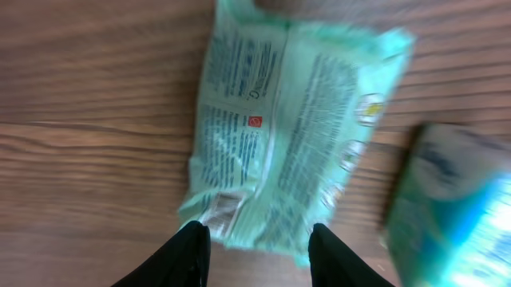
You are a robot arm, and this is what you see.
does the tool need to go right to center on the teal tissue packet at pixel column 448, row 237
(Y/N)
Y

Is the mint-green packet at pixel column 300, row 76 to the gripper's left or to its right?
right

How far should the end effector advance along its axis to be level with the mint-green packet at pixel column 300, row 76? I need it in millimetres. Leave out the unit.
45

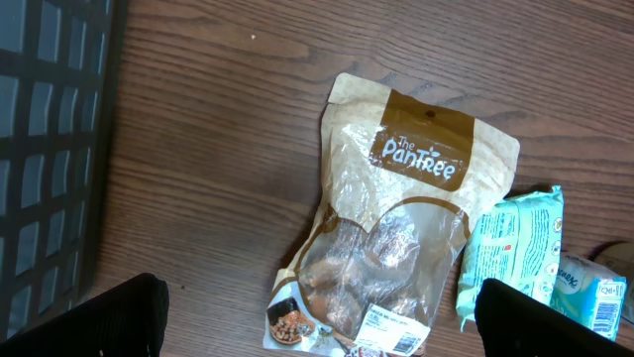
does the tool need to go right to center on the teal packet at pixel column 513, row 243
(Y/N)
Y

Is the tan-and-brown snack pouch at pixel column 419, row 163 to the gripper's left or to its right?
right

How far should the end effector advance along its axis to be level with the white label at pixel column 392, row 333? I need it in millimetres. Leave out the unit.
100

